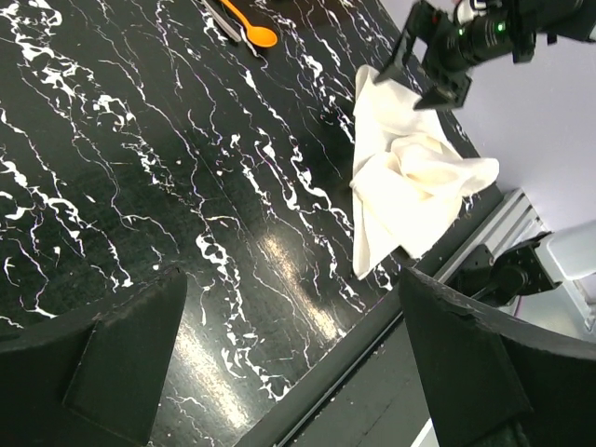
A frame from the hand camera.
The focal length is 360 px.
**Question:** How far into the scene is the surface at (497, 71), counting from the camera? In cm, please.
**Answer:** 67.2

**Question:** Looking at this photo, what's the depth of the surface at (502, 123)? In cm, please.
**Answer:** 71.3

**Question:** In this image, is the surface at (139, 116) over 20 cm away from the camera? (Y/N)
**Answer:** Y

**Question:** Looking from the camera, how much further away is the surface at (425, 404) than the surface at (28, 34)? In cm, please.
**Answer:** 9.9

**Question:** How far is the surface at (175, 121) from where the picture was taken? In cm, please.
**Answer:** 43.4

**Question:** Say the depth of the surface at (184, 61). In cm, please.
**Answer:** 46.4

